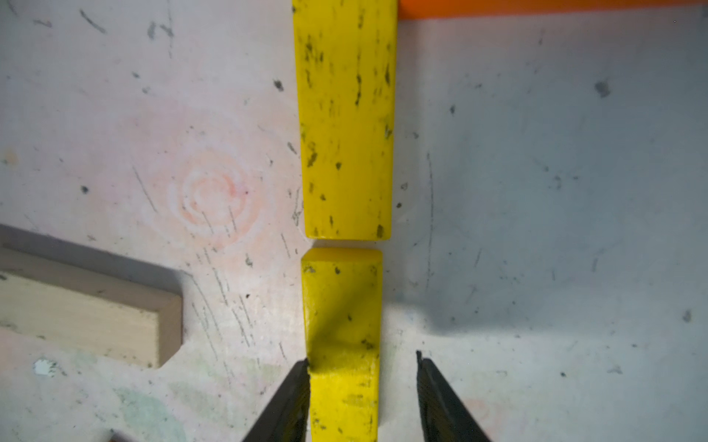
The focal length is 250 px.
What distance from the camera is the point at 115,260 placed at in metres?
0.11

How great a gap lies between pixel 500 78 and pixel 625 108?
40 millimetres

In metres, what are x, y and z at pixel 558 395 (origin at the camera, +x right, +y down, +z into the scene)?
(0.088, 0.067, 0.108)

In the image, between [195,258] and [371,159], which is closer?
[371,159]

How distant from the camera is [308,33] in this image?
0.07 m

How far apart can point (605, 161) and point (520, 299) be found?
5.3cm

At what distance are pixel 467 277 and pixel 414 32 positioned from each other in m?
0.08

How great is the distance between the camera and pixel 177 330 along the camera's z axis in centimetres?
11.5

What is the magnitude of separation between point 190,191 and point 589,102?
14.6cm

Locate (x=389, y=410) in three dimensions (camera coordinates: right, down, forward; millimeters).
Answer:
(16, 81, 119)

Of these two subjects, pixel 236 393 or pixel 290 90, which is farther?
pixel 236 393

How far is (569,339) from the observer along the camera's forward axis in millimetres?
101

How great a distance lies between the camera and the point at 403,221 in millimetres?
95

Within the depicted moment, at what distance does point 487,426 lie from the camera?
0.378ft

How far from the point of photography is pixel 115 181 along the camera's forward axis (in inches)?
4.08

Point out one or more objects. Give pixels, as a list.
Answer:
- orange block [536, 7]

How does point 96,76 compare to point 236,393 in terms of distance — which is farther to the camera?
point 236,393

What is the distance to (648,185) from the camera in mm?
84
